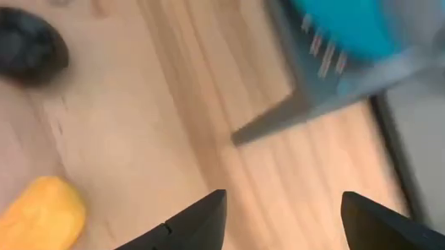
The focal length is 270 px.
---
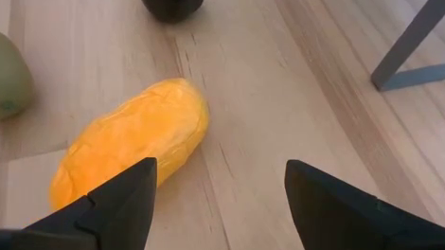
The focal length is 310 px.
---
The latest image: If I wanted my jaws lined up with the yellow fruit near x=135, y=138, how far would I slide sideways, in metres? left: 0.046 m
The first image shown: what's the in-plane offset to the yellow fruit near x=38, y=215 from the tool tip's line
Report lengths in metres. left: 0.170 m, down: 0.052 m
